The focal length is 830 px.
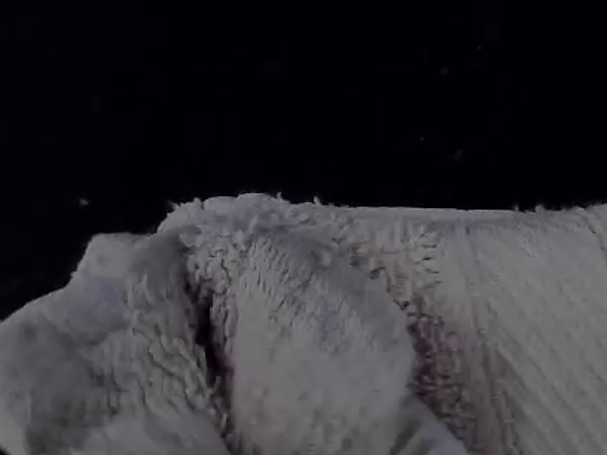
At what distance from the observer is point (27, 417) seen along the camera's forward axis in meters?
0.120

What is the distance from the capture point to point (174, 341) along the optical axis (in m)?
0.127

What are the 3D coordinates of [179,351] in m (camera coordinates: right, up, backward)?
(-0.019, -0.019, -0.127)

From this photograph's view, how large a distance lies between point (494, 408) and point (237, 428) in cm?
4.6

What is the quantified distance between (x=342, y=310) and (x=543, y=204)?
0.159 ft

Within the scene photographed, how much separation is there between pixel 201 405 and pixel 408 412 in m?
0.031

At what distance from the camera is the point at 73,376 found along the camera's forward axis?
0.409 feet

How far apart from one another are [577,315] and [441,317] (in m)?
0.025

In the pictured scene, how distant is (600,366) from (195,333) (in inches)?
2.76

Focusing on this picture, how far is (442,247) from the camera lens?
14.2 cm

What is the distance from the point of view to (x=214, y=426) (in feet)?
0.398

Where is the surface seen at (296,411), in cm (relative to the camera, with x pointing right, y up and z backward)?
(-0.1, -2.7, -12.0)

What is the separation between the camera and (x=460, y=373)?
0.454 ft

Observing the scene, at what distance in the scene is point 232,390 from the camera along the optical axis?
12.4 centimetres

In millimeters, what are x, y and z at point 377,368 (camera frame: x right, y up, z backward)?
(11, -21, -120)

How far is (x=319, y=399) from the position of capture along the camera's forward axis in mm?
120

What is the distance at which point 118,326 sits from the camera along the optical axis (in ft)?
0.425

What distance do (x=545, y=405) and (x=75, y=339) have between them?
0.265 feet
